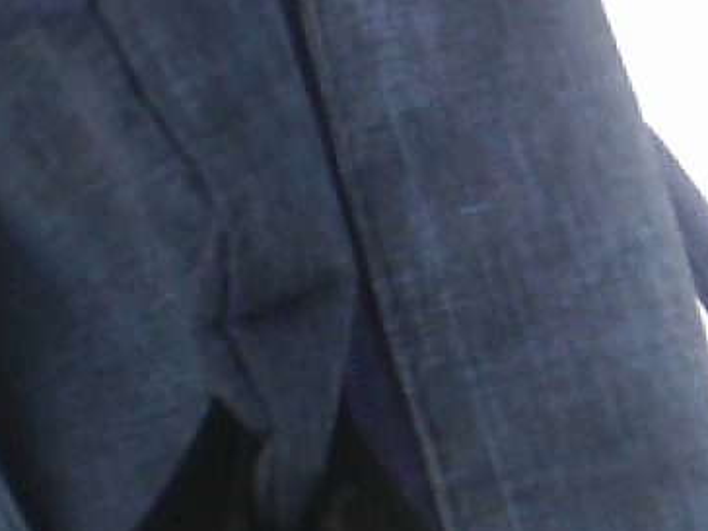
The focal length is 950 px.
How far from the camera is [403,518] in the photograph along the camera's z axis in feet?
0.296

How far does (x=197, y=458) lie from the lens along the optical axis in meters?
0.099

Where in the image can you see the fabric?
[279,327]

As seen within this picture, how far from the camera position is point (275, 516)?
3.68 inches

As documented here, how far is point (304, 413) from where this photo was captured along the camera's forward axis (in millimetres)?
108

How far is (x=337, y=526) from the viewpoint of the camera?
88 mm

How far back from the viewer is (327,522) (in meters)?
0.088

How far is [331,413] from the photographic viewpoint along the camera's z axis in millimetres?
106
